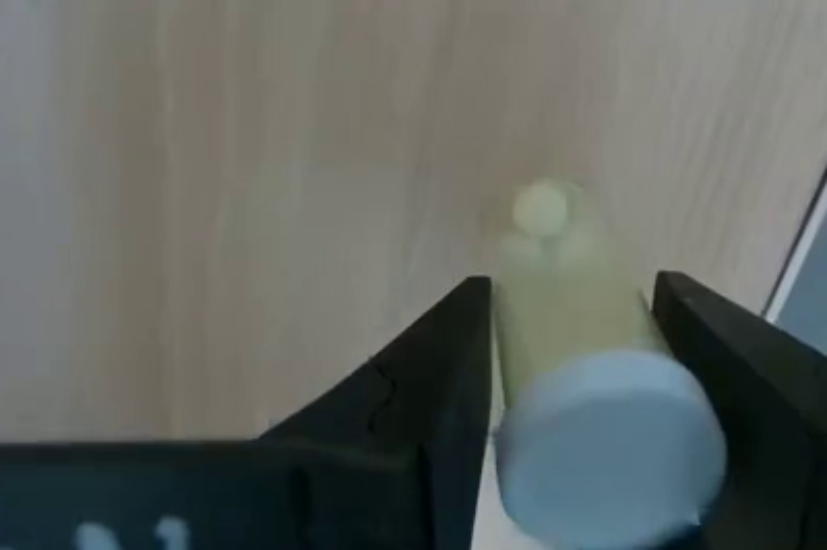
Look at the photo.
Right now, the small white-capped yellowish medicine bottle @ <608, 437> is 4 cm from the gripper tips.
